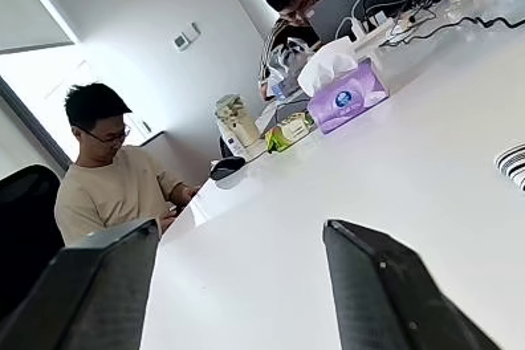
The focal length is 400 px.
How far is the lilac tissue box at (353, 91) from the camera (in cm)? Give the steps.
Real size ≈ 12.2 cm
Edges: (312, 117), (377, 78)
Size in the image = √((377 - 312)² + (117 - 78)²) = 76 px
Depth = focal length · real size / size in the image = 400 · 12.2 / 76 = 64.2 cm
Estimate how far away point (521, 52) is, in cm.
45.8
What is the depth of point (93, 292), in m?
0.066
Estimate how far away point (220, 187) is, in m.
0.948
